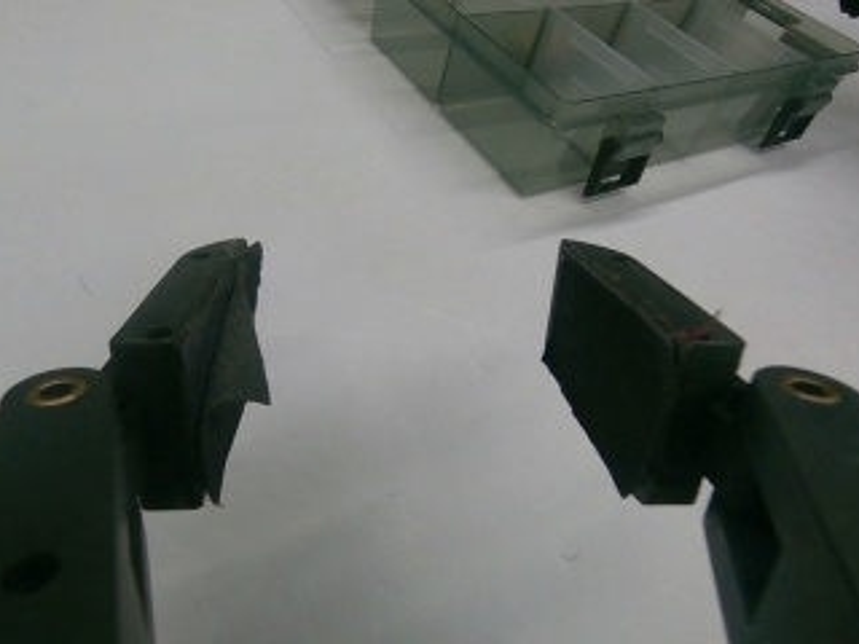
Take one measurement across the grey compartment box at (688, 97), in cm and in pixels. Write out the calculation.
Real size ≈ 18.0 cm
Endpoints: (430, 97), (828, 97)
Apparent size = 828 − 430 = 398 px
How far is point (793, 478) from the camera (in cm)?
6.0
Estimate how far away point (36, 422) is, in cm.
6.8
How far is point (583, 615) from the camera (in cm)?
13.0
